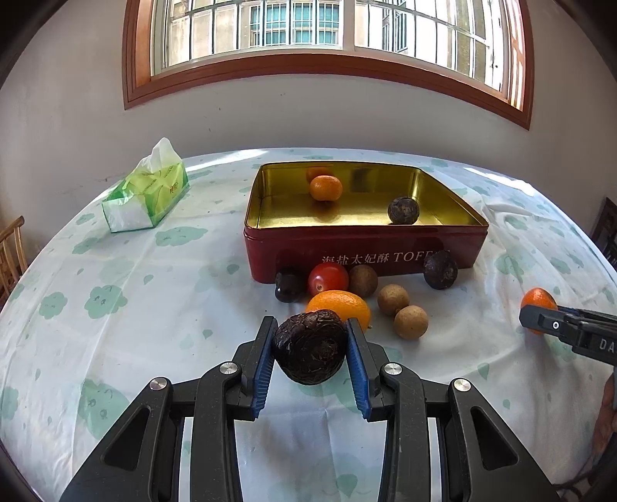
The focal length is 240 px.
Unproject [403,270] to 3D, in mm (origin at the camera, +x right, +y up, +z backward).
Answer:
(84, -8, -202)

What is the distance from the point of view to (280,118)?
60.6 centimetres

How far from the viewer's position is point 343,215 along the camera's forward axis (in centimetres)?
28.8

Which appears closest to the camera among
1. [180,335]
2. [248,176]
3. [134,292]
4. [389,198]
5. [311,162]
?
[180,335]

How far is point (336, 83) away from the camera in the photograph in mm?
540

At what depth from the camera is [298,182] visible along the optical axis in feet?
1.051

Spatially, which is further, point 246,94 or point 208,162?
point 246,94

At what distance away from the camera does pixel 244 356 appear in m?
0.088

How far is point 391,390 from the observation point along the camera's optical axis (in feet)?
0.234

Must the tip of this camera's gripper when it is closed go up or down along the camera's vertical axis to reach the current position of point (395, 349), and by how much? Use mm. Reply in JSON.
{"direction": "down", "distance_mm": 24}

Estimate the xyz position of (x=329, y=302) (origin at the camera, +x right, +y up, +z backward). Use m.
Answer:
(0.011, -0.024, -0.140)

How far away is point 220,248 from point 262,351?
0.167 meters

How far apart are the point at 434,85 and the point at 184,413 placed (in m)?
0.869

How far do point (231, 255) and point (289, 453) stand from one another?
0.179 metres

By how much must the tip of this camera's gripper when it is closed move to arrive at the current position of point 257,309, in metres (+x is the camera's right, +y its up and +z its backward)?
(-0.039, -0.001, -0.043)

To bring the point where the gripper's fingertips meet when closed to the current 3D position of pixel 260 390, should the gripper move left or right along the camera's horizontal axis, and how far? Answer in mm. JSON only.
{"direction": "left", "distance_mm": 18}

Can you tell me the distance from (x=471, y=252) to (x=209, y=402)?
0.246m

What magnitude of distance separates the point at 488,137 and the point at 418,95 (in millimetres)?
333

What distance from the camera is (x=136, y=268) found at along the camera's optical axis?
20.4 cm

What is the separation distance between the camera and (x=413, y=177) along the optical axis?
323 millimetres

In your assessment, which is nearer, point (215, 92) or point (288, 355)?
point (288, 355)

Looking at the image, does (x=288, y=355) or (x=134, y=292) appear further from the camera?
(x=134, y=292)

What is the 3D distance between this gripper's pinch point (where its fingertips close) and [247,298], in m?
0.070

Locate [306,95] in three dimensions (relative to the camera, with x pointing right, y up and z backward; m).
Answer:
(-0.009, 0.479, -0.565)

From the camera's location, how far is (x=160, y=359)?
0.434ft

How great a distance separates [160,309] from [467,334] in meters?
0.248

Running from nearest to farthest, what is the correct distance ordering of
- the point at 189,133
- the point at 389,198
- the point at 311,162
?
the point at 311,162, the point at 389,198, the point at 189,133
